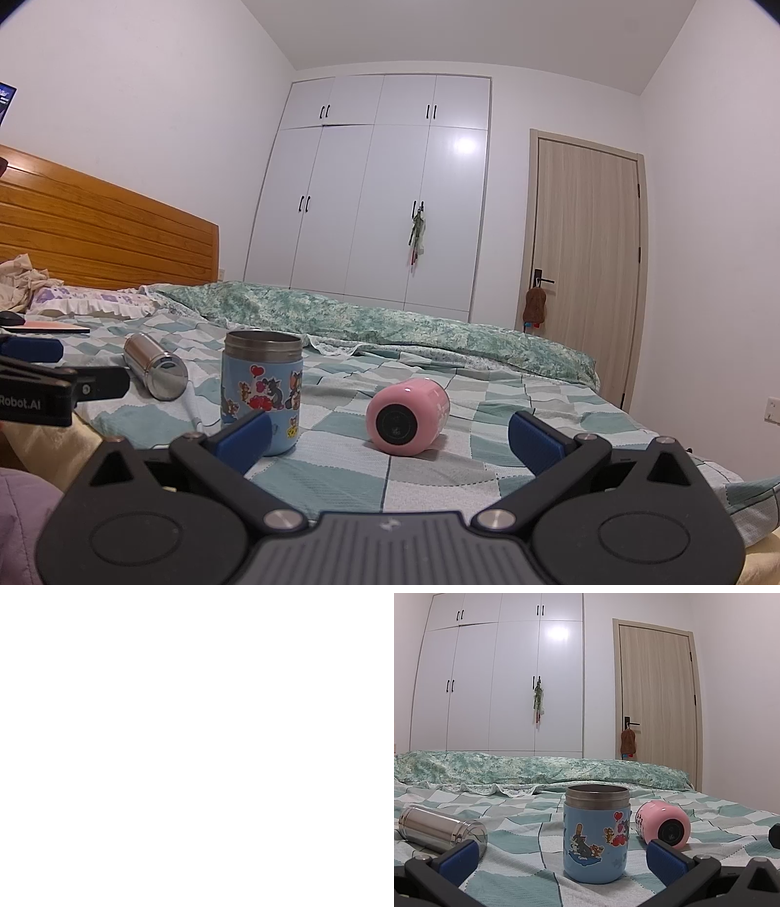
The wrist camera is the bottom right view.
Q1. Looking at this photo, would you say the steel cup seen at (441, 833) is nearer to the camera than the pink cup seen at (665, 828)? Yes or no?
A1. Yes.

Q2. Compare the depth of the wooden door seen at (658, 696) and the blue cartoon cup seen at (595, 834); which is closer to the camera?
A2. blue cartoon cup

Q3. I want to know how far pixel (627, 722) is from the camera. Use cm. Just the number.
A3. 246

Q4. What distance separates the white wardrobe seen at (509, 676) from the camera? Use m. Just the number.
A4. 2.36

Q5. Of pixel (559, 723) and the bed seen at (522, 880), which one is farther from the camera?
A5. pixel (559, 723)

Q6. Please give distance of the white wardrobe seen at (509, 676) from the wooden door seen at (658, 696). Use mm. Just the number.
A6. 1457

